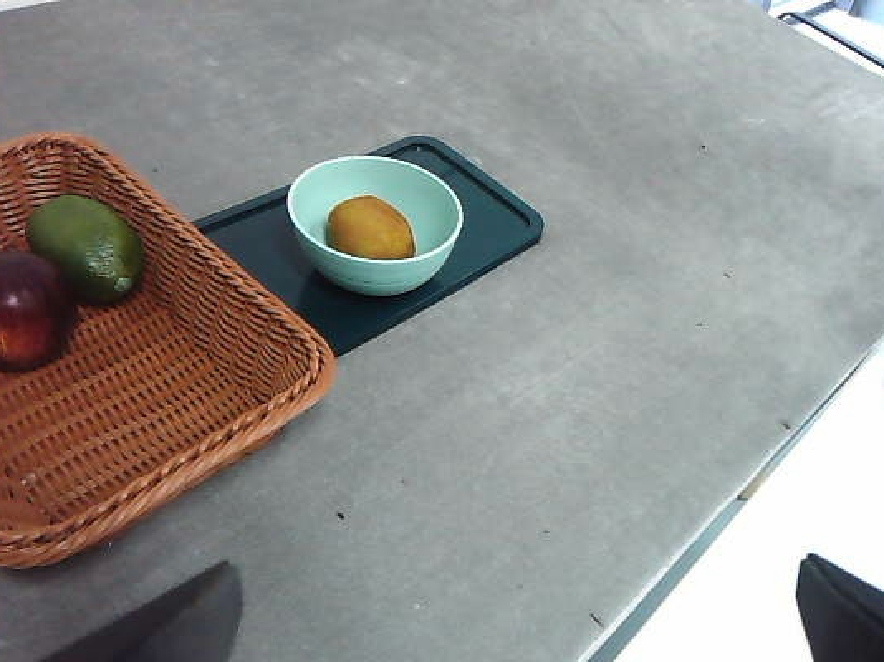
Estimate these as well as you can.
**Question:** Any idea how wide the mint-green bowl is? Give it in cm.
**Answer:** about 12.0 cm

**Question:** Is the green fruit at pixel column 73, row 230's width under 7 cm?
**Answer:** yep

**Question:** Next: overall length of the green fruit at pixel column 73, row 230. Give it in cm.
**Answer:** about 7.2 cm

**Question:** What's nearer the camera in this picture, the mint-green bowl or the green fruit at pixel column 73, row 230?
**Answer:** the green fruit

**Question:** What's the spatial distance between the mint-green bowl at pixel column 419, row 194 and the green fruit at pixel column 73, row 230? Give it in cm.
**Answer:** about 23.1 cm

